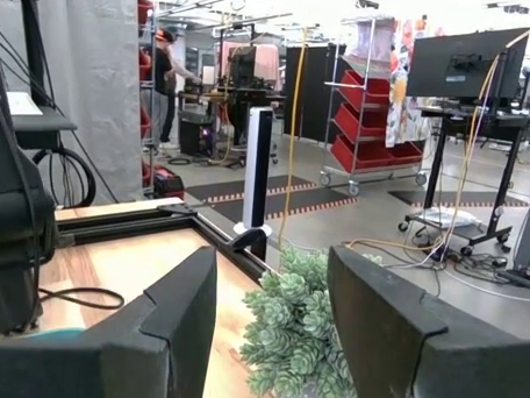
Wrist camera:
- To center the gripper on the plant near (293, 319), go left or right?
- right
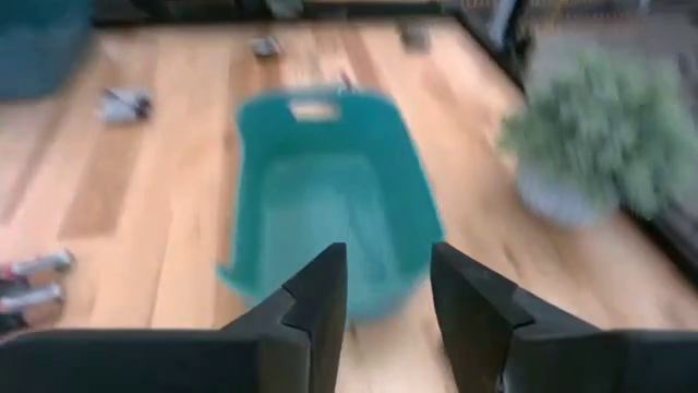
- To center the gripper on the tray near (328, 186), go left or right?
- left
